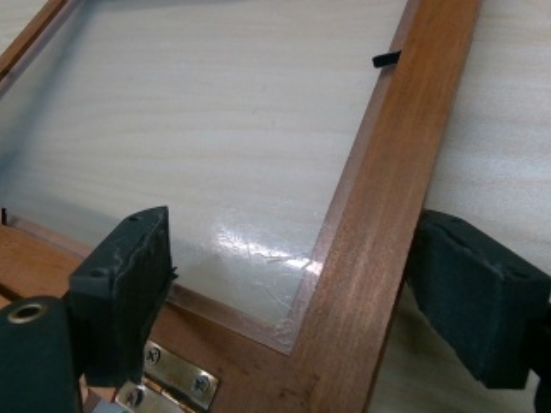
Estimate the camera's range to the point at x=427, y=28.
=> 10.7cm.
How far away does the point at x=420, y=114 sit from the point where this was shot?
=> 10.3cm.
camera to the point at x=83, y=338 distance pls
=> 6.3cm.
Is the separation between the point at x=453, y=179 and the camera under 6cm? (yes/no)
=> No.
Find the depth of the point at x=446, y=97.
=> 10.2cm.
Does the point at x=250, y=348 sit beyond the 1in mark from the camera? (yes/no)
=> Yes.
